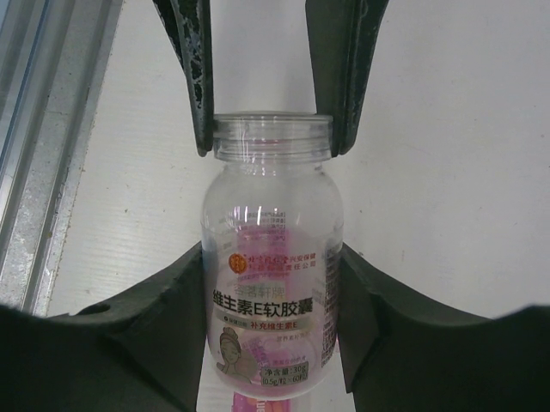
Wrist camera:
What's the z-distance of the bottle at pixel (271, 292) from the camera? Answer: 101 mm
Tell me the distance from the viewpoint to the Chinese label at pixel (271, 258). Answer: 99 mm
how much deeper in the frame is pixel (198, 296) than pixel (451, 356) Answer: 63 mm
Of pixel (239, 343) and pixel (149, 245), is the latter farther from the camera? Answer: Yes
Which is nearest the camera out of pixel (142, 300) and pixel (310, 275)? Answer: Pixel (142, 300)
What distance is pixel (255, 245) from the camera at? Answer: 99 mm
